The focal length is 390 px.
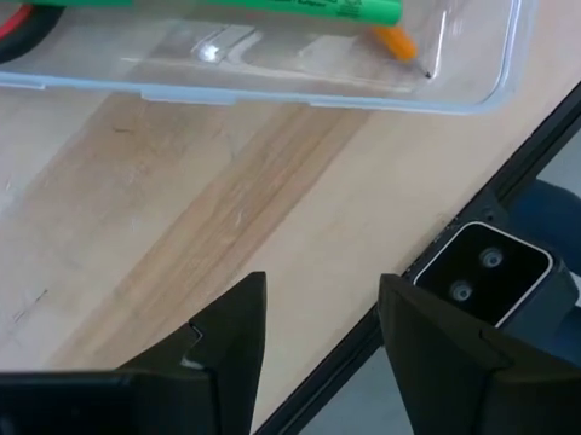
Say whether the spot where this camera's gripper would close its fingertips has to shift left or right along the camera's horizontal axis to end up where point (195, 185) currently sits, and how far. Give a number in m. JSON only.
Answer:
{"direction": "left", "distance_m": 0.046}

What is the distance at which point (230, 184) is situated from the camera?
0.505 ft

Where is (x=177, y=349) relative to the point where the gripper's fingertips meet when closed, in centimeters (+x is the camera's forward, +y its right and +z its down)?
(-4.6, -2.8, 0.1)

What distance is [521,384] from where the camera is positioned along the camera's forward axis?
0.167 ft

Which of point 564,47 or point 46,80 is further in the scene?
point 564,47

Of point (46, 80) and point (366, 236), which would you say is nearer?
point (46, 80)

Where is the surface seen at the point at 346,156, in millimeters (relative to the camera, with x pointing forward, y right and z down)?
(166, 24, -26)

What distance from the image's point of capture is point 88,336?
15.4 cm

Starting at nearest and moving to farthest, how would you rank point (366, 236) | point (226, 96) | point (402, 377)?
point (402, 377) < point (226, 96) < point (366, 236)

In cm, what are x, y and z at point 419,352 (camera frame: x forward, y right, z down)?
(8.0, 2.6, 2.8)

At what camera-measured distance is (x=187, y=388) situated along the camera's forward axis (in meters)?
0.046

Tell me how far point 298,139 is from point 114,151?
0.225 feet

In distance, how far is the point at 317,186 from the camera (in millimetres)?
167

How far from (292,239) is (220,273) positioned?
1.32 inches

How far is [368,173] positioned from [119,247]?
10.7 cm

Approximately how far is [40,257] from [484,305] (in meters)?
0.169

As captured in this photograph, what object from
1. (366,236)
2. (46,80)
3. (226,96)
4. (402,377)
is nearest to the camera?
(402,377)

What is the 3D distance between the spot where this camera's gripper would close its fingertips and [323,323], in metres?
0.086

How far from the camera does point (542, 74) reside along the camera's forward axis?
0.616ft

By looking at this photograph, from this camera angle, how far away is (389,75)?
6.36 inches

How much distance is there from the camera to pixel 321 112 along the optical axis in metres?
0.157

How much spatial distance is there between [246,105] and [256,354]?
94mm

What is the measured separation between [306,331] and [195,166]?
95 millimetres

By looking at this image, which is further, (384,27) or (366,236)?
(366,236)

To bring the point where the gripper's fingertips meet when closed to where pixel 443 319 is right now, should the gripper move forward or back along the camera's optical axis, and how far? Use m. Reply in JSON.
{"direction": "back", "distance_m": 0.034}

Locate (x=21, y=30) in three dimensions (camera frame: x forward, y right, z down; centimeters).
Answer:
(10.8, -7.5, -5.2)

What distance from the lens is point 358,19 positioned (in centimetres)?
14.2
